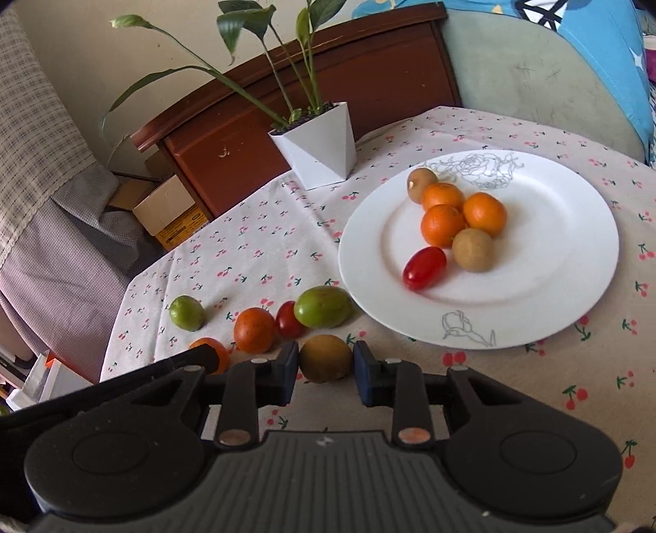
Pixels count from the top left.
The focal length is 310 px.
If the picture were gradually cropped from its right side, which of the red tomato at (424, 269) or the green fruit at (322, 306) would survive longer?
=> the green fruit
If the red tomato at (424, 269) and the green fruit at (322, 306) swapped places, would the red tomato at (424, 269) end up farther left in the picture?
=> yes
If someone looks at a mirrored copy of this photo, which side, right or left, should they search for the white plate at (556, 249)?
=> left
